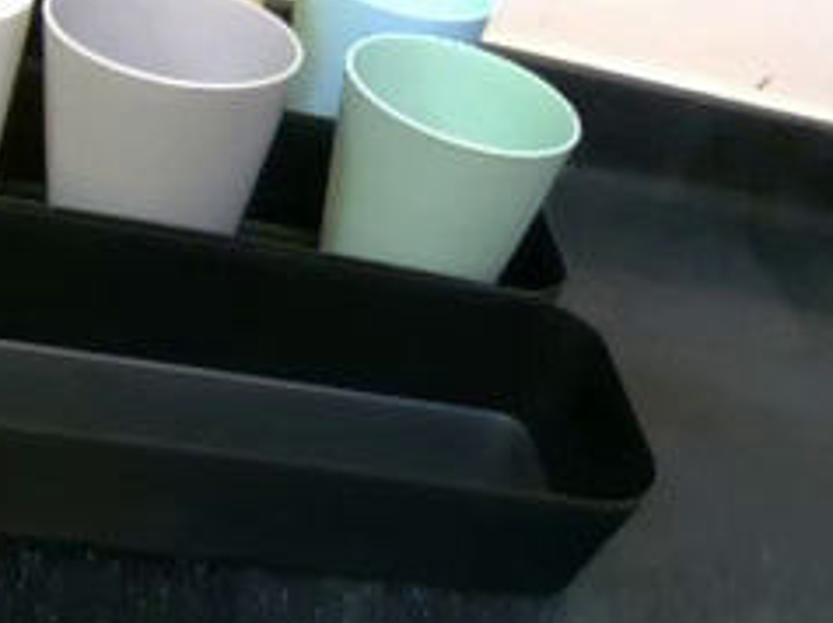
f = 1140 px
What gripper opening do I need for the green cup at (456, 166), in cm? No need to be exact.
7 cm
